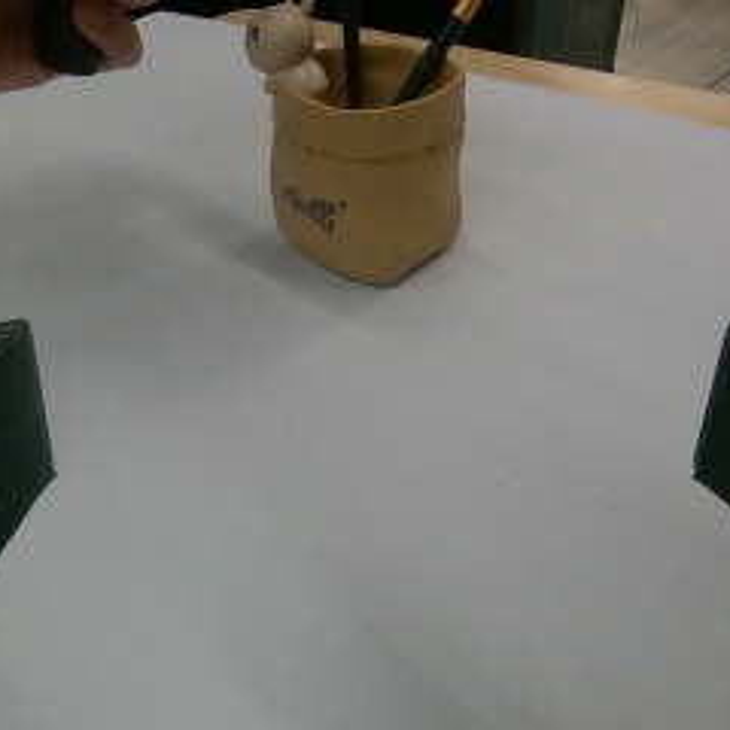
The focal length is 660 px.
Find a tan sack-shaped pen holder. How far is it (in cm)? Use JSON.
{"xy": [366, 196], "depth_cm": 25.1}
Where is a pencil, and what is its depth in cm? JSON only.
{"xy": [348, 38], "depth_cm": 25.4}
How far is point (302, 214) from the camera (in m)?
0.28
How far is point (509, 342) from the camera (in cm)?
24.7
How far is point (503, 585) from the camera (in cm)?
17.5
